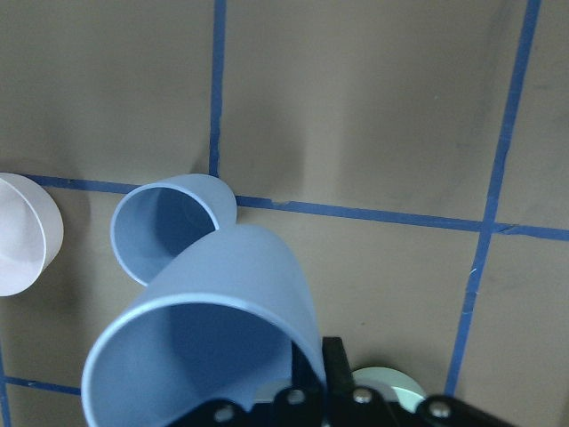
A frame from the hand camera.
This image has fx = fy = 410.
How distant is the surface at (370, 65) from the surface at (52, 47)? No need to be exact. -> Going straight from the surface at (52, 47) to the surface at (370, 65) covers 11 in.
Please compute the straight-line distance between the surface at (330, 189) and the surface at (464, 44). No need to be exact. -> As the crow flies, the surface at (330, 189) to the surface at (464, 44) is 6 in.
Give the depth of the surface at (216, 93) relative to the camera. No need to be exact. -> The surface at (216, 93) lies at roughly 14 in from the camera.
